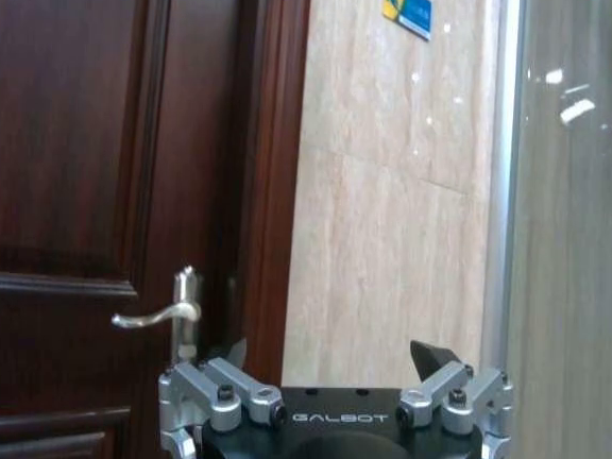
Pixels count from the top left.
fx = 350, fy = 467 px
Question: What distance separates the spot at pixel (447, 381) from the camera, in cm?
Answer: It's about 13.2 cm away.

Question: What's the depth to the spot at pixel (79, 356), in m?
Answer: 0.454 m or so.

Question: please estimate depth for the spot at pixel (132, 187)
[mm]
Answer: Approximately 489 mm.

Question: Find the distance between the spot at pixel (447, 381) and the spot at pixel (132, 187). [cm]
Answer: The distance is about 47.3 cm.

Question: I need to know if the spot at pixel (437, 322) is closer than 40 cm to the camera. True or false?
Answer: false

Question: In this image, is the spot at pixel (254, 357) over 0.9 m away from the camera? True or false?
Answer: false

